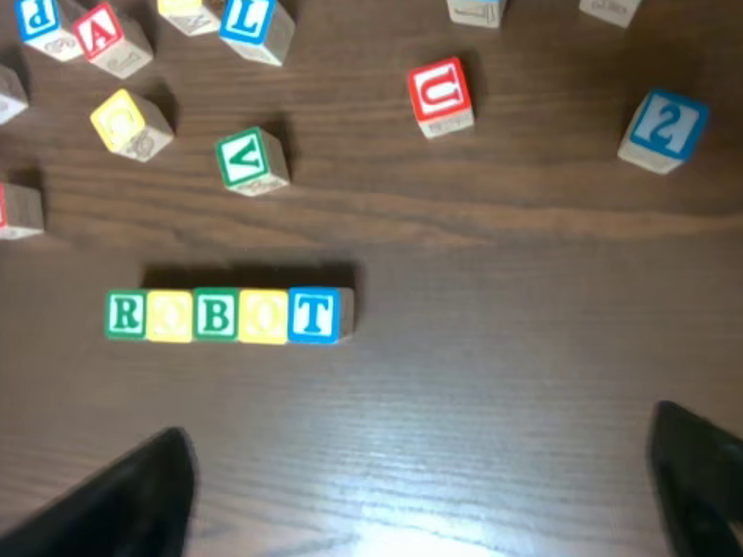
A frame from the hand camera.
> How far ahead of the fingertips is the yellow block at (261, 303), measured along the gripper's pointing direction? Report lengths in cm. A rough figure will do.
The yellow block at (261, 303) is 19 cm ahead.
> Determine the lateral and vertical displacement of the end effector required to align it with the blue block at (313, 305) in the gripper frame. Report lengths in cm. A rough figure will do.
The sideways and vertical offset from the gripper's axis to the blue block at (313, 305) is 5 cm left and 6 cm down.
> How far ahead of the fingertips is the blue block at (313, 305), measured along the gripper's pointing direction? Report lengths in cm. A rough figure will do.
The blue block at (313, 305) is 18 cm ahead.
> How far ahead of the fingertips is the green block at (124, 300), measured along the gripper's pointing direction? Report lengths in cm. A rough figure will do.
The green block at (124, 300) is 20 cm ahead.
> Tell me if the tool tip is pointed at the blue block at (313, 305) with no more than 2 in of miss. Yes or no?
no
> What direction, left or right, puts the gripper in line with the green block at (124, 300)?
Left, that's it.
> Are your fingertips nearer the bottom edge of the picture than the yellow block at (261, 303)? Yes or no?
Yes.
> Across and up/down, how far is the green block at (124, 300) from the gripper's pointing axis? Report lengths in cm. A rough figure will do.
In the gripper's own frame, pointing the fingers straight at the green block at (124, 300) calls for a shift of 17 cm left and 7 cm down.
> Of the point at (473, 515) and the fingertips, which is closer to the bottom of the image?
The point at (473, 515) is nearer the bottom of the image than the fingertips.
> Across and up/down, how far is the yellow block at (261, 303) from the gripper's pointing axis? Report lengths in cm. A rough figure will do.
The gripper should go 8 cm left and 7 cm down.
